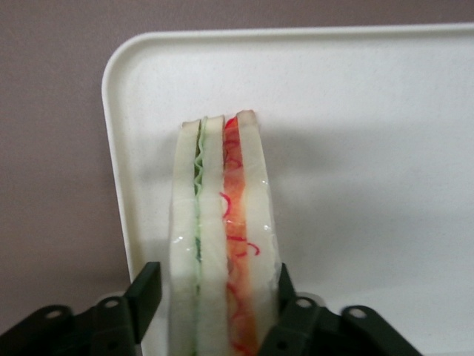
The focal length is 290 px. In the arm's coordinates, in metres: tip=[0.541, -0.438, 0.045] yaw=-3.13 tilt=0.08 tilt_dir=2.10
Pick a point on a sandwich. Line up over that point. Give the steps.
Sandwich: at (221, 237)
Where the gripper would land: (217, 273)
Error right in the picture ≈ 0.003 m
Error up in the picture ≈ 0.034 m
Picture right, in the arm's axes = (cos(yaw), sin(yaw)) = (cos(-3.13), sin(-3.13)) = (-1.000, -0.012)
Picture up, in the arm's axes = (-sin(yaw), cos(yaw)) = (0.012, -1.000)
Move = error right × picture right + error up × picture up = 0.003 × (-1.000, -0.012) + 0.034 × (0.012, -1.000) = (-0.003, -0.034) m
Target = tip + move = (0.541, -0.438) + (-0.003, -0.034) = (0.538, -0.472) m
Distance to move = √((-0.003)² + (-0.034)²) = 0.034 m
Lined up to begin with (within 0.02 m)? 0.034 ≥ 0.02, so no
